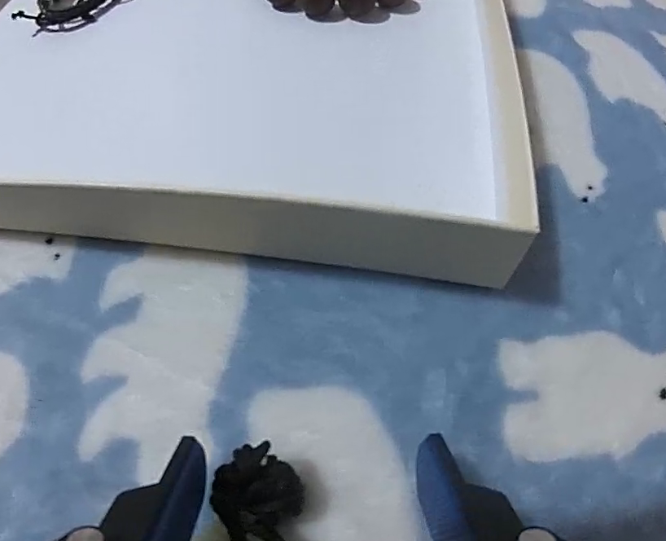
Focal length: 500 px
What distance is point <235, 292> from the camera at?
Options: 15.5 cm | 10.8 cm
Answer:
15.5 cm
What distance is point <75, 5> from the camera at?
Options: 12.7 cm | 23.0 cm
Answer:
23.0 cm
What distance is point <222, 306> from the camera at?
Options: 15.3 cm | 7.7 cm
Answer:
15.3 cm
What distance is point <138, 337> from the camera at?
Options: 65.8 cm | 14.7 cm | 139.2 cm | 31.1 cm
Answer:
14.7 cm
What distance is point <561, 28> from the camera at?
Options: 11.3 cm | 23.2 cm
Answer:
23.2 cm
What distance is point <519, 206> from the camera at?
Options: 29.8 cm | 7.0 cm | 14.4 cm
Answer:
14.4 cm
